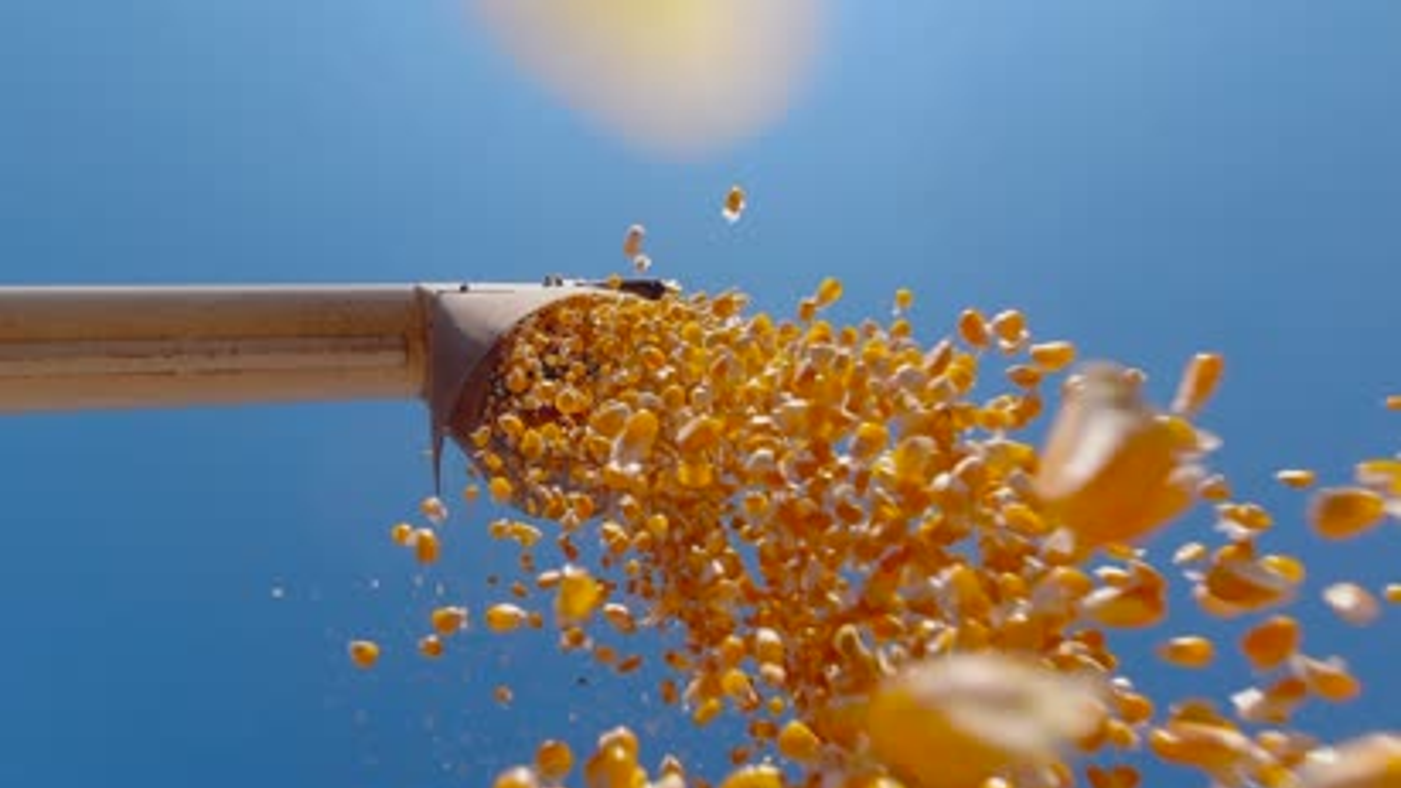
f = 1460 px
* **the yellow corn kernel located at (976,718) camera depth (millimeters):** 70
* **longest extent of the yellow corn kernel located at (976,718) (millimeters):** 12
